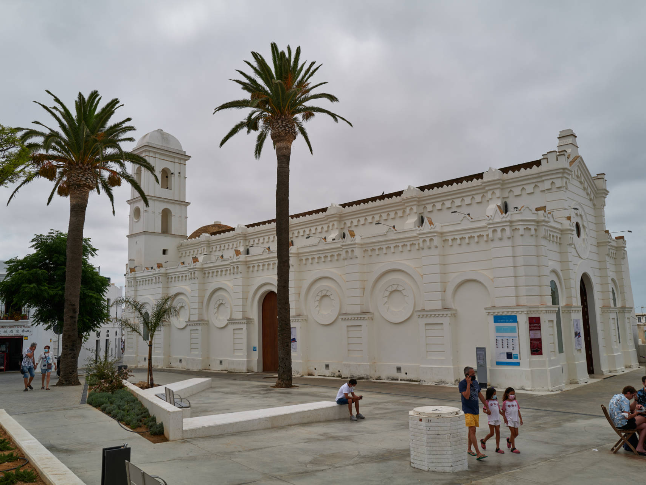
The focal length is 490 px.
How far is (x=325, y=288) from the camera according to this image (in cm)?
2697

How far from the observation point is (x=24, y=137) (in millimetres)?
22106

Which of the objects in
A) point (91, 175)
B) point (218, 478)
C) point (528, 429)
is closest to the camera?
point (218, 478)

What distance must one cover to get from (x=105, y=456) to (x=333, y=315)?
2010 centimetres

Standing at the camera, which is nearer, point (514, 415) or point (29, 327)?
point (514, 415)

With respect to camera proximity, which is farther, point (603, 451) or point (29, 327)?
point (29, 327)

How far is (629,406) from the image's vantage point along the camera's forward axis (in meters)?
10.0

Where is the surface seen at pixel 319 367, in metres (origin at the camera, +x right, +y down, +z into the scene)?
(-0.17, 6.74, 26.77)

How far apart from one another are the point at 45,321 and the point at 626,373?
107ft

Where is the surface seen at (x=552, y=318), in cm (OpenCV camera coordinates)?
(927, 308, 1998)

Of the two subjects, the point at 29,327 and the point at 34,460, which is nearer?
the point at 34,460

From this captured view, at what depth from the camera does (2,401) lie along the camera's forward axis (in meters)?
16.9

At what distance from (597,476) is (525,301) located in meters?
12.0

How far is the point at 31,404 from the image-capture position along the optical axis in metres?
15.9

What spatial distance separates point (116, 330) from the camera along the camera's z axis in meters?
59.5

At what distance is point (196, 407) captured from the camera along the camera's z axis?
1635 cm

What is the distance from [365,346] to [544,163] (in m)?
12.2

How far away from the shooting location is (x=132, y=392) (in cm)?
1686

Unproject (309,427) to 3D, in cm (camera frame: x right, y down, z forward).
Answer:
(-35, 476, 1271)

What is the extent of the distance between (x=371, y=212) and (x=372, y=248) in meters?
4.88

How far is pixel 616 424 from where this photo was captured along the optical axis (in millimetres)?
10018

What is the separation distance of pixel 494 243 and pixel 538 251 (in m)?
1.71

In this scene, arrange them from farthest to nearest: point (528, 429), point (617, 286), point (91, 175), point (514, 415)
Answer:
point (617, 286) > point (91, 175) > point (528, 429) > point (514, 415)
